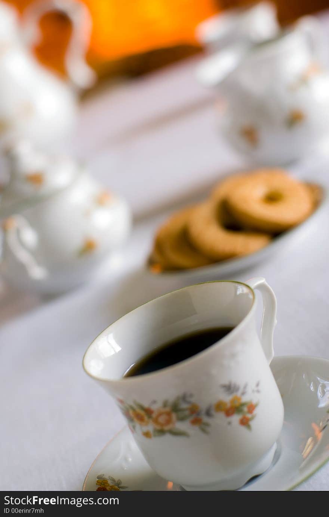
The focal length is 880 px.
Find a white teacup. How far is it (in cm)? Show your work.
Location: (200, 389)
Opposite edges: (173, 291), (226, 488)
Apparent size = √((226 − 173)² + (488 − 291)²) = 204 px
Physical size ≈ 8.8 cm
Distance = focal length × physical size ÷ apparent size = 880 × 8.8 ÷ 204 = 38.0 cm
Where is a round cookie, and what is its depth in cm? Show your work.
Location: (270, 201)
Opposite edges: (226, 200), (312, 202)
Apparent size = √((312 − 226)² + (202 − 200)²) = 86 px
Physical size ≈ 5.6 cm
Distance = focal length × physical size ÷ apparent size = 880 × 5.6 ÷ 86 = 57.3 cm
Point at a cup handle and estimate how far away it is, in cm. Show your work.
Location: (267, 315)
Opposite edges: (261, 276), (271, 360)
Apparent size = √((271 − 261)² + (360 − 276)²) = 85 px
Physical size ≈ 3.8 cm
Distance = focal length × physical size ÷ apparent size = 880 × 3.8 ÷ 85 = 39.3 cm
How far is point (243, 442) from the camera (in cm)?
37.5
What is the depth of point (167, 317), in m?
0.411
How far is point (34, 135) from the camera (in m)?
0.829
